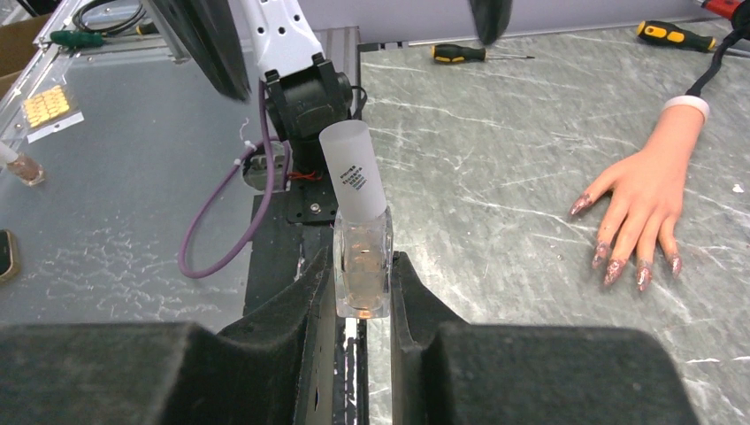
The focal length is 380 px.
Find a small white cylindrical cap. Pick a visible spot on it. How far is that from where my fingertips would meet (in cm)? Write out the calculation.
Where the fingertips would meet: at (367, 259), depth: about 14.9 cm
Small white cylindrical cap: at (345, 137), depth: about 11.3 cm
Ahead = object depth - fingertip depth = 11.3 - 14.9 = -3.6 cm
Right of the fingertips: about -0.5 cm
Down from the fingertips: about -4.0 cm
Total distance = sqrt(ahead^2 + right^2 + down^2) = sqrt((-3.6)^2 + (-0.5)^2 + (-4.0)^2) = 5.4 cm
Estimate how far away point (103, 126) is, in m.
0.57
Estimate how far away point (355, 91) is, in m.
0.57
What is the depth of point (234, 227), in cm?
45.5
